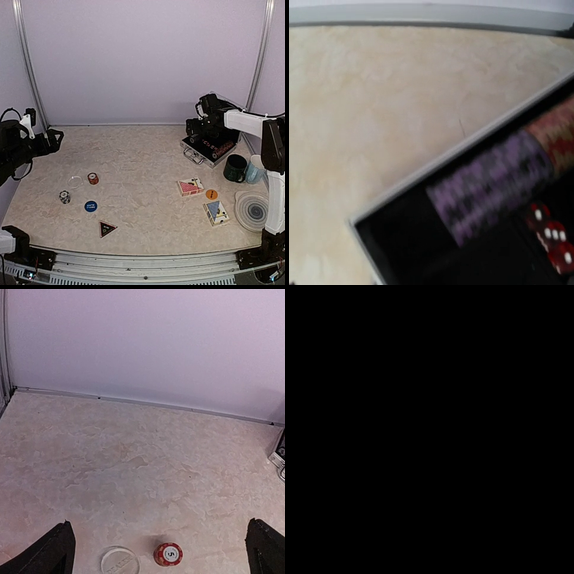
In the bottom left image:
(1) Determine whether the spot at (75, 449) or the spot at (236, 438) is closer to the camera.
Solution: The spot at (75, 449), I think.
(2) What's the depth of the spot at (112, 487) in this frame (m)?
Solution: It's roughly 0.387 metres from the lens.
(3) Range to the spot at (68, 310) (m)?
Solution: 0.392 metres or so.
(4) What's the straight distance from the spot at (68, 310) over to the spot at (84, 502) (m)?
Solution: Close to 0.397 metres.
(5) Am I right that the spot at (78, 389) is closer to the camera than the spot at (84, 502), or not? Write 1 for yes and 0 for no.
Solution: 0
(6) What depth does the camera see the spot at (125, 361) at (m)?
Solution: Depth: 0.512 metres.
